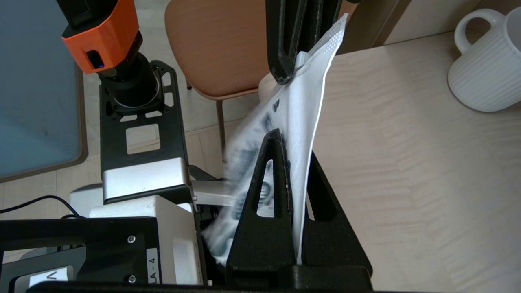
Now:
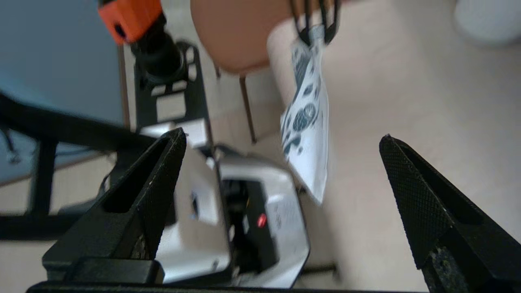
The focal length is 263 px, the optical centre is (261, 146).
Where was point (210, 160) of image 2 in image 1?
[188, 206]
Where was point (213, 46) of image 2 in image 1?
[190, 65]
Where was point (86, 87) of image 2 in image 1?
[35, 94]
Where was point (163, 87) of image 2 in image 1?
[134, 115]
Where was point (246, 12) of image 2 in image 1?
[227, 32]
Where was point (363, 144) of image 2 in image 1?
[367, 214]
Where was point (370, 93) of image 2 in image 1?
[372, 156]
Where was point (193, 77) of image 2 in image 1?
[169, 105]
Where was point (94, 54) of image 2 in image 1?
[47, 56]
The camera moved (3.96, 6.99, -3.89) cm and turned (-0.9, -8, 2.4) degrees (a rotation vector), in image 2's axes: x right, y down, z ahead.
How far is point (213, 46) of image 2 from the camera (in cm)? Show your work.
In image 1: (190, 65)
Lens distortion: small
Corrected for the turn = (190, 65) rotated by (0.9, 8, -2.4) degrees = (225, 65)
Shift in y = 65 - 46 = 19 px
Pixels from centre = 65 - 146 = -81 px
Depth = (focal length * move down - pixels from centre * move ahead) / shift = (263 * 6.99 - (-81) * (-3.89)) / 19 = (1838.37 - 315.09) / 19 = 1523.28 / 19 = 80.2 cm
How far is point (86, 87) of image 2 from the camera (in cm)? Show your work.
In image 1: (35, 94)
Lens distortion: small
Corrected for the turn = (35, 94) rotated by (0.9, 8, -2.4) degrees = (90, 103)
Shift in y = 103 - 87 = 16 px
Pixels from centre = 103 - 146 = -43 px
Depth = (focal length * move down - pixels from centre * move ahead) / shift = (263 * 6.99 - (-43) * (-3.89)) / 16 = (1838.37 - 167.27) / 16 = 1671.1 / 16 = 104.4 cm
